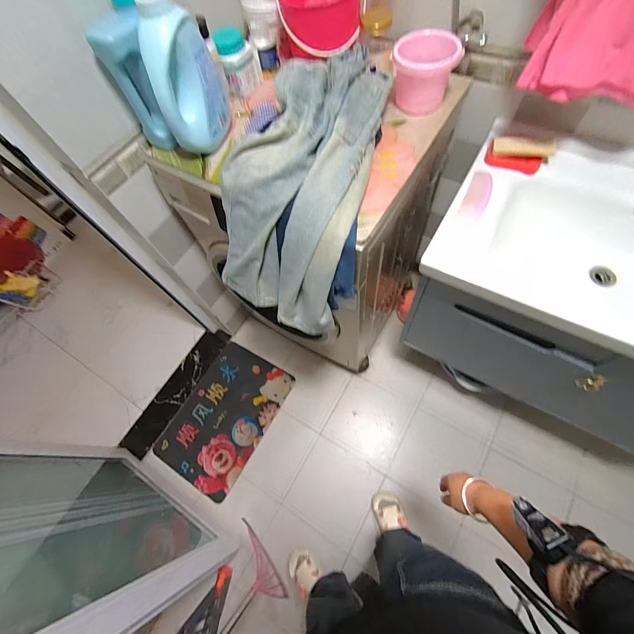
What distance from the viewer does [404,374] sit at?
1374 millimetres

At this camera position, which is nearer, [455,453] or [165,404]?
[455,453]

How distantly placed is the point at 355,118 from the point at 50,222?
2.15m

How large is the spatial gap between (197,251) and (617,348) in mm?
1130

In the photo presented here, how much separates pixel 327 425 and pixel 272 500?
357 millimetres

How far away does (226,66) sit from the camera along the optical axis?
0.75 m

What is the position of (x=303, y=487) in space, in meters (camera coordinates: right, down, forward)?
(-0.054, 0.687, 1.252)

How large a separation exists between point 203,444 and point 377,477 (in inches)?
29.45

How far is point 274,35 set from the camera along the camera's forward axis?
2.524 ft

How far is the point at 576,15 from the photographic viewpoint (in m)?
0.55

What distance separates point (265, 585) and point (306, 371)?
0.75m

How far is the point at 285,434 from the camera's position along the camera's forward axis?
4.395 ft

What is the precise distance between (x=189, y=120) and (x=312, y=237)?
0.38 metres

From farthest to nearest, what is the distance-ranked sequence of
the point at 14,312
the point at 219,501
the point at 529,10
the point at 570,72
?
the point at 14,312, the point at 219,501, the point at 529,10, the point at 570,72

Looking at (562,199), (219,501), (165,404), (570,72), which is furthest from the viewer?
(165,404)

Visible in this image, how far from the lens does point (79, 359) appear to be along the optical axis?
1597 mm

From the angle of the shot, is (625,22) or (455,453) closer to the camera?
(625,22)

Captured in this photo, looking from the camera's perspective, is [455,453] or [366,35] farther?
[455,453]

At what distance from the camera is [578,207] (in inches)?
32.30

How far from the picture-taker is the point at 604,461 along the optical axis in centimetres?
115.6

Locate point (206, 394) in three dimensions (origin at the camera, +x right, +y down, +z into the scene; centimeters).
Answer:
(-51.8, 36.0, 145.2)

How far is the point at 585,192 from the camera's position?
0.80 meters

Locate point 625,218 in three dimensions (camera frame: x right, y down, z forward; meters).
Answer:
(0.760, -0.243, 0.765)
